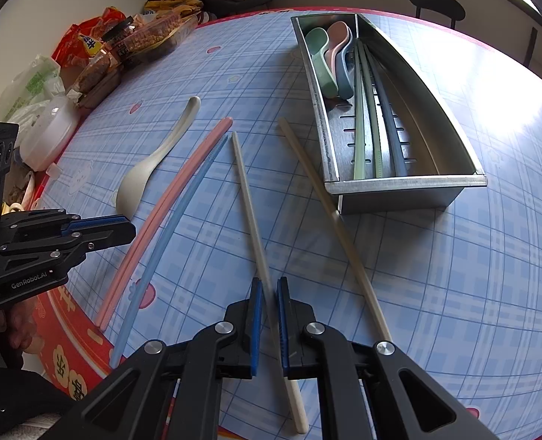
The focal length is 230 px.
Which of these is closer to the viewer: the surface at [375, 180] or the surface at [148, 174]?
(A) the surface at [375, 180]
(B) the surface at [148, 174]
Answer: A
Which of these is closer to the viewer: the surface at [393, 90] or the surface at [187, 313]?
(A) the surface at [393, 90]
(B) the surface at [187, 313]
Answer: B
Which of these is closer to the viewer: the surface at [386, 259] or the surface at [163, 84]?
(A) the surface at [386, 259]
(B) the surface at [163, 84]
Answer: A
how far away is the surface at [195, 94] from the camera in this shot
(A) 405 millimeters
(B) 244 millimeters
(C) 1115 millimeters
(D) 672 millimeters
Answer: B
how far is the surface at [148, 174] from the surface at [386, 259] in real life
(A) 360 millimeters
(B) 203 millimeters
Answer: B
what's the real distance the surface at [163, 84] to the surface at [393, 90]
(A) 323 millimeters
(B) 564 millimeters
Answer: A
